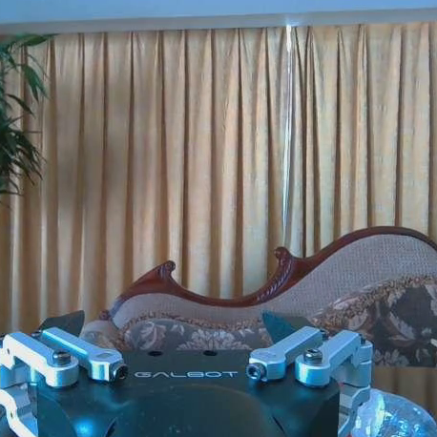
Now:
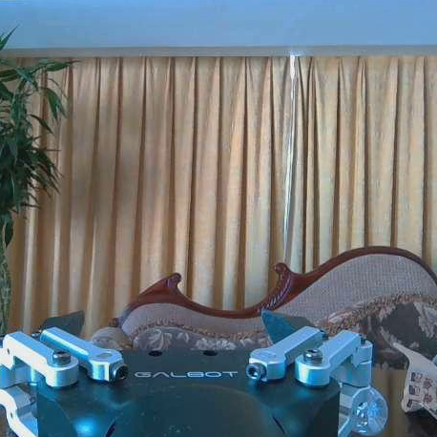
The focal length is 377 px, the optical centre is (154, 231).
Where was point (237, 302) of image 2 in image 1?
[235, 290]
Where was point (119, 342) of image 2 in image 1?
[109, 336]
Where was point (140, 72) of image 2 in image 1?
[127, 48]
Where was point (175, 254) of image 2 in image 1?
[168, 241]
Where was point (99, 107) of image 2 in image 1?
[84, 87]
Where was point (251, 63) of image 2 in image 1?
[244, 35]
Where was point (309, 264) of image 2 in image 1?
[310, 248]
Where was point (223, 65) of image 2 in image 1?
[215, 38]
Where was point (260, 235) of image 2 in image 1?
[258, 218]
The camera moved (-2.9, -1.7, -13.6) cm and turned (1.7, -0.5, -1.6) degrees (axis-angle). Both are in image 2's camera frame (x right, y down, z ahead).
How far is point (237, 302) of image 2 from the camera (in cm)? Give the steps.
Match in image 1: (235, 290)
Lens distortion: small
Corrected for the turn = (235, 290) rotated by (-1.7, 0.5, 1.6) degrees = (237, 304)
Parallax in y = 304 - 302 = 2 px, too small to triangulate
Depth ≈ 251.7 cm
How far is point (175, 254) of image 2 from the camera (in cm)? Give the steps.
Match in image 1: (168, 241)
Lens distortion: small
Corrected for the turn = (168, 241) rotated by (-1.7, 0.5, 1.6) degrees = (171, 253)
Parallax in x = 171 - 175 = -4 px, too small to triangulate
Depth ≈ 255.9 cm
